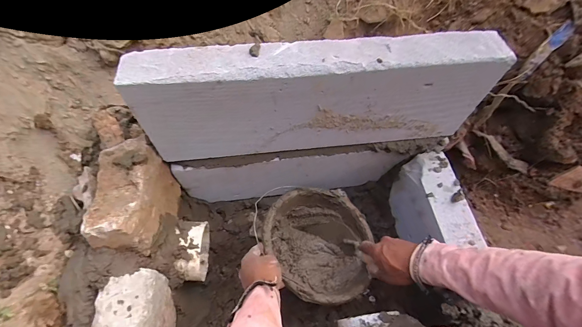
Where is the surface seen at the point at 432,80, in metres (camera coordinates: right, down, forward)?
(0.232, -0.136, 0.459)

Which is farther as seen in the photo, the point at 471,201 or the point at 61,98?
the point at 471,201

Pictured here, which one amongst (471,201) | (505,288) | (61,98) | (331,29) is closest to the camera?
(505,288)

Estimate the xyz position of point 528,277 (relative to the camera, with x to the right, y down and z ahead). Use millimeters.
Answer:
(266, 128, 313)

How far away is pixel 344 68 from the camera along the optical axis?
1.367ft

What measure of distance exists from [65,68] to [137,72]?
0.267m

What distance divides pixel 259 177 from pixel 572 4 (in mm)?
702

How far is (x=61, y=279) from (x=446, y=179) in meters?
0.719

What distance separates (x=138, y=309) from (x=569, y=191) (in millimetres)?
919

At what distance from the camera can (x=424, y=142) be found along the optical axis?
604mm

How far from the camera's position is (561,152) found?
622 millimetres

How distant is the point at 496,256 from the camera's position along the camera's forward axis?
0.353 metres

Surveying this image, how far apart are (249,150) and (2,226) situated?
1.423ft

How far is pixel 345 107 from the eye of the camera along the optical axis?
0.483 m

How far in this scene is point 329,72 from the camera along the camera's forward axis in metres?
0.414

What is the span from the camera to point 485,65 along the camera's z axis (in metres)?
0.447

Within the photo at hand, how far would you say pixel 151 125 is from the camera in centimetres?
45.8

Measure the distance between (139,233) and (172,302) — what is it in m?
0.182

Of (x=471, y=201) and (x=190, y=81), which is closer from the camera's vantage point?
(x=190, y=81)

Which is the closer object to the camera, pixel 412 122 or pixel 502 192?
pixel 412 122

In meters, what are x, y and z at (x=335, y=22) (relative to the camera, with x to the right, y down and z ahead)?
(0.099, -0.318, 0.628)

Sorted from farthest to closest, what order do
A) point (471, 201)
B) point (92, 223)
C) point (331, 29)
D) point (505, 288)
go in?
point (471, 201) → point (331, 29) → point (92, 223) → point (505, 288)

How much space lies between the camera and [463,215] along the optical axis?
0.539 m
